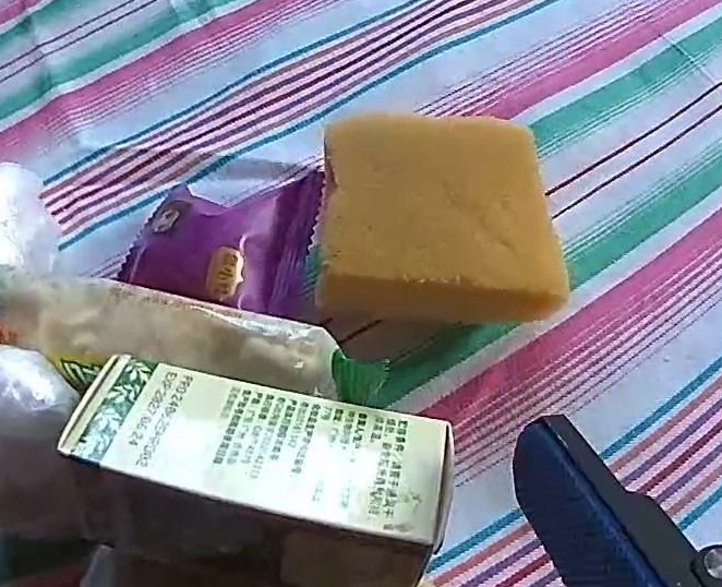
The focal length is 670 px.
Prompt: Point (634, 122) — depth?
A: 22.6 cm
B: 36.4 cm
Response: A: 22.6 cm

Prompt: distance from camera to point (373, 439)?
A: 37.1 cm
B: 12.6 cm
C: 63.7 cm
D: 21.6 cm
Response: B: 12.6 cm

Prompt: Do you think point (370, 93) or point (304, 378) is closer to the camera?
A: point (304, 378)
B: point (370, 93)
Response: A: point (304, 378)

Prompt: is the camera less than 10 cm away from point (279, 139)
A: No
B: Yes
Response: A: No

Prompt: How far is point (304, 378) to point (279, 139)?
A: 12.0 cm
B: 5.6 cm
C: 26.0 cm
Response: A: 12.0 cm

